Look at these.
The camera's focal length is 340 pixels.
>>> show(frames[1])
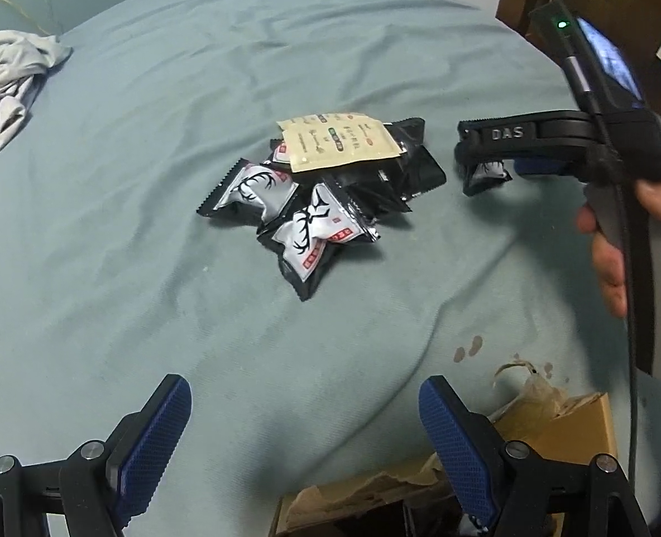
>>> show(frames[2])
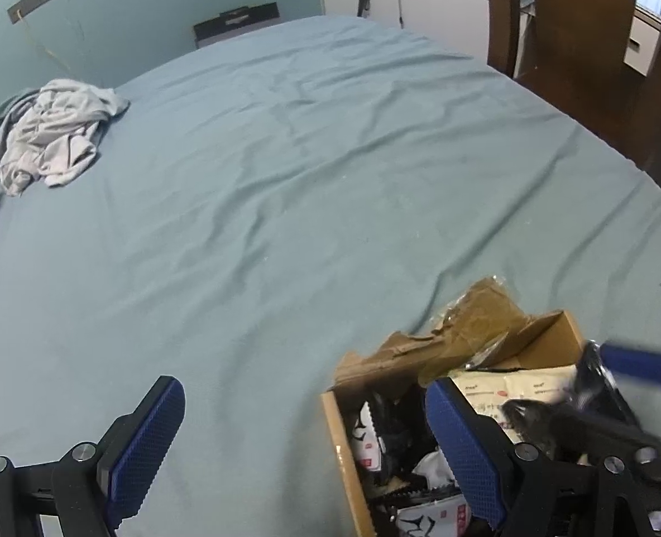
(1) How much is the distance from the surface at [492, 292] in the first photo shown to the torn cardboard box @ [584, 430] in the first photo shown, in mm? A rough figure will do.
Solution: 112 millimetres.
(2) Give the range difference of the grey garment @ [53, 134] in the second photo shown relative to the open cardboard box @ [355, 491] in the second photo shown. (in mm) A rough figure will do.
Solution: 287 millimetres.
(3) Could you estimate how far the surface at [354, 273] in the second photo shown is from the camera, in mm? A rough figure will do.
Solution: 294 millimetres.
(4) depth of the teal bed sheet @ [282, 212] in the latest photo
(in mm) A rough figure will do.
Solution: 340 millimetres.
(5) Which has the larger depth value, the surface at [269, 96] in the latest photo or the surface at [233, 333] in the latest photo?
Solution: The surface at [269, 96] in the latest photo.
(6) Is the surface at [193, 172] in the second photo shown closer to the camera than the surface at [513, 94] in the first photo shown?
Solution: No.
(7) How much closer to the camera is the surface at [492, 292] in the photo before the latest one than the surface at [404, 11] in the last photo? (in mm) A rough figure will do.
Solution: 908 millimetres.
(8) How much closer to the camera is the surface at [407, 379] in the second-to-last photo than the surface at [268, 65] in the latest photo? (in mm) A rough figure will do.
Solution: 380 millimetres.
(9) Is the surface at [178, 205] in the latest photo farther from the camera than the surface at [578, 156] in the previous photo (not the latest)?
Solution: Yes.
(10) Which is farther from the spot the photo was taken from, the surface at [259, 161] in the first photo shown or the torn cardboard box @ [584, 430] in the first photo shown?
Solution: The surface at [259, 161] in the first photo shown.
